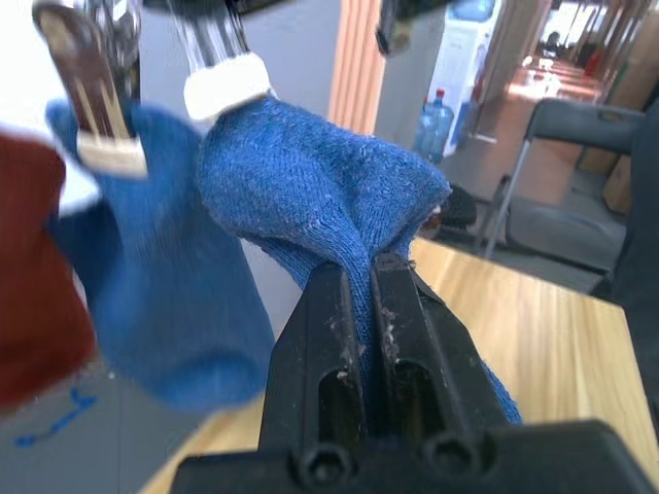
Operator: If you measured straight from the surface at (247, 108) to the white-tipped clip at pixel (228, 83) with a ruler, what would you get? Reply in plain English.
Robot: roughly 0.008m
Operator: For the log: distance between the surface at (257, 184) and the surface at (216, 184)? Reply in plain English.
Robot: Around 0.012m, point to point.
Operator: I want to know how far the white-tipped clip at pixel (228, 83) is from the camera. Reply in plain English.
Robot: It's about 0.103m away.
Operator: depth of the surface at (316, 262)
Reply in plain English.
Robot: Looks like 0.096m.
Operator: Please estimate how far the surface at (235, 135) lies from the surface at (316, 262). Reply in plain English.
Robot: Somewhere around 0.039m.
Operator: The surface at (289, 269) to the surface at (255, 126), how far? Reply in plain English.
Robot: 0.038m or so.
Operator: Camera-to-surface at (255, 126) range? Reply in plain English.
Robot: Approximately 0.104m.
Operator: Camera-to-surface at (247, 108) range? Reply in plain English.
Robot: Around 0.106m.
